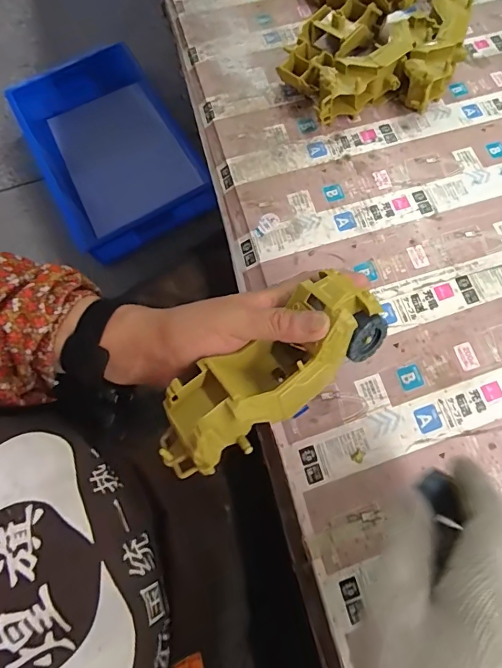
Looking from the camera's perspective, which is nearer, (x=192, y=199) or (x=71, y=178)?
(x=192, y=199)

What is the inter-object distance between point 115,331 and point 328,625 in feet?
0.880

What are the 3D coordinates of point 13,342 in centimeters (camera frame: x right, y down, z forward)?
(-16.1, -0.1, 31.9)

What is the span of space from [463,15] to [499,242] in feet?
0.898

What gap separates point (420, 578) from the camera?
247 millimetres

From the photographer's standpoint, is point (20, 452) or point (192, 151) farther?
point (192, 151)

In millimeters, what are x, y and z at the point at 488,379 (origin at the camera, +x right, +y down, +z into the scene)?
(212, 35, 367)

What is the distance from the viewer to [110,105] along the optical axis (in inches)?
54.96

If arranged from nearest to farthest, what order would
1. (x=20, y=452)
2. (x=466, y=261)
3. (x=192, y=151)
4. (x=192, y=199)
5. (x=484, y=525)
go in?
(x=484, y=525), (x=20, y=452), (x=466, y=261), (x=192, y=199), (x=192, y=151)

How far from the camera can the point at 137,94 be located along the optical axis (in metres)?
1.396

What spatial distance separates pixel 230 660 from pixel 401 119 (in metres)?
0.552

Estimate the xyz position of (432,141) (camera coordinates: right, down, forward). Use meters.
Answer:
(0.206, -0.220, 0.422)

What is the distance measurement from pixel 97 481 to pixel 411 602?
22.7 cm

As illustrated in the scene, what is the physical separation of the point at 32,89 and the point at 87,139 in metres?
0.224

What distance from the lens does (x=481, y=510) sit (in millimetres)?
258

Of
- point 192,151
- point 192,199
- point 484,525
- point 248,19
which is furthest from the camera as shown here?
point 192,151

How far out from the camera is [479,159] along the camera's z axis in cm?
41.1

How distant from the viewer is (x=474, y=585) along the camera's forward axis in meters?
0.232

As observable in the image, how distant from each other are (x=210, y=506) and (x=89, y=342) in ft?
0.621

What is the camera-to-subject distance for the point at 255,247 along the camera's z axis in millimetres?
421

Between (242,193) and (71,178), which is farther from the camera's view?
(71,178)

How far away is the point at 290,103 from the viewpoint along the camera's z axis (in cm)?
46.2

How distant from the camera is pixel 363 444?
1.214 feet
